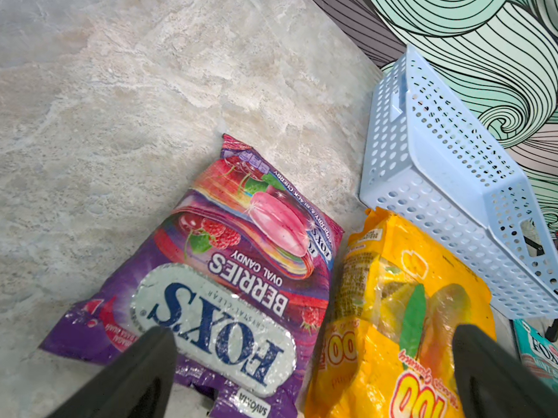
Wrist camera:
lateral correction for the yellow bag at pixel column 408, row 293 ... 0.079 m right
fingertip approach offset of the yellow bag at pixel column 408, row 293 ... 0.109 m
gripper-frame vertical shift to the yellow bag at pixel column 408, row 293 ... 0.101 m down
